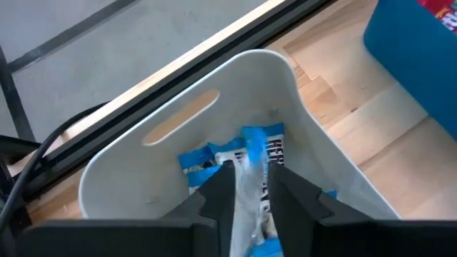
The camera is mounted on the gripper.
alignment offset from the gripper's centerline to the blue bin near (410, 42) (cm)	right by 12; up by 6
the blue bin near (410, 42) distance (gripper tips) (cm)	16
